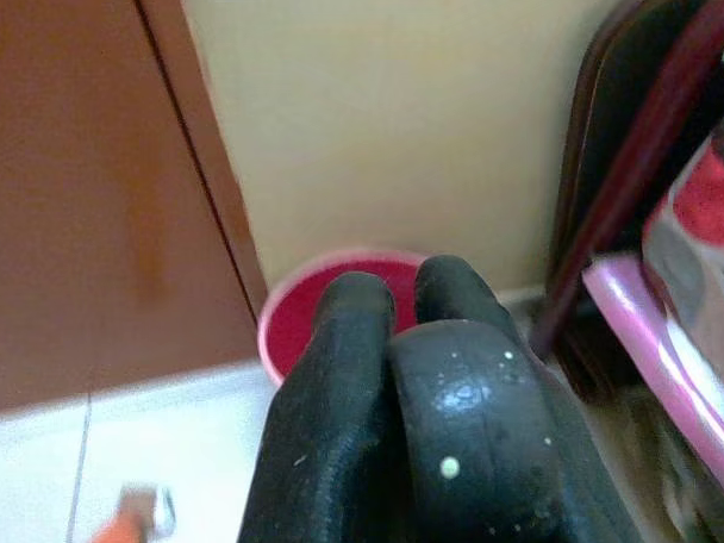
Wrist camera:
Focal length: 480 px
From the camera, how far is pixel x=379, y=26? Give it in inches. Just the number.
18.6
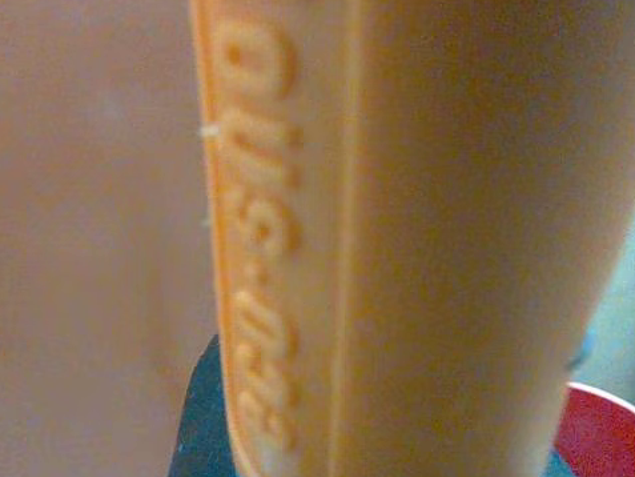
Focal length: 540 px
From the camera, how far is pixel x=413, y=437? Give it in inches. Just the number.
2.5
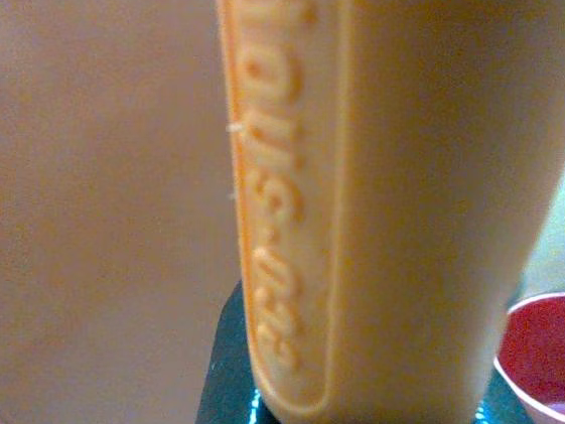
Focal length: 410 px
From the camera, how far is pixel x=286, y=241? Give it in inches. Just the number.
2.4
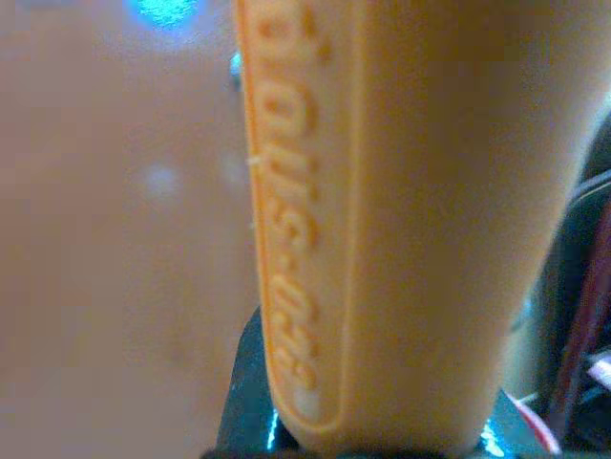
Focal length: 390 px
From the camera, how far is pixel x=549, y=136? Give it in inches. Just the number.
1.8
